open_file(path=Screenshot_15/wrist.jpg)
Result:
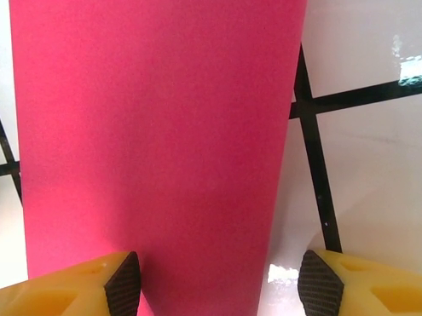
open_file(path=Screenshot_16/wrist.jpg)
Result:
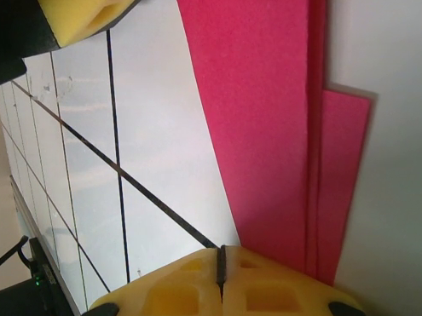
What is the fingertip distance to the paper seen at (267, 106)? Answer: 4.8 cm
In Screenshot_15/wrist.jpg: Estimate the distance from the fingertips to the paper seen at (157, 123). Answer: 4.4 cm
